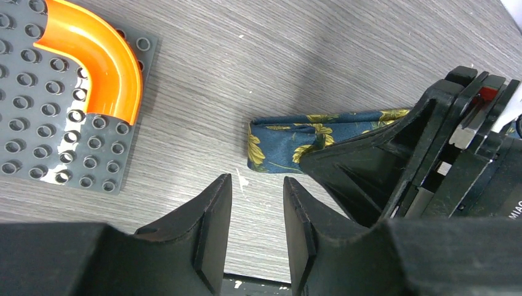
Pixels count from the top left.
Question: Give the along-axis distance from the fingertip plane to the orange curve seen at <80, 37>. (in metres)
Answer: 0.079 m

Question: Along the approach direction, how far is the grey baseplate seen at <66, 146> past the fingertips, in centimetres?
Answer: 4.4 cm

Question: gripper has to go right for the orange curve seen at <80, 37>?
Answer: no

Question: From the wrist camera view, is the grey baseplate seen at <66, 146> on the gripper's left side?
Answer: yes

